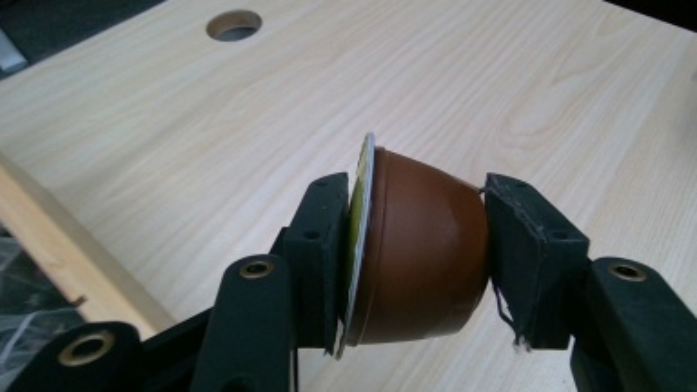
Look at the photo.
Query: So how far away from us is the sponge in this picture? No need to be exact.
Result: This photo doesn't show any sponge.
Query: Find the brown capsule. Give the pixel, then the depth in inches.
Result: (425, 249), 3 inches
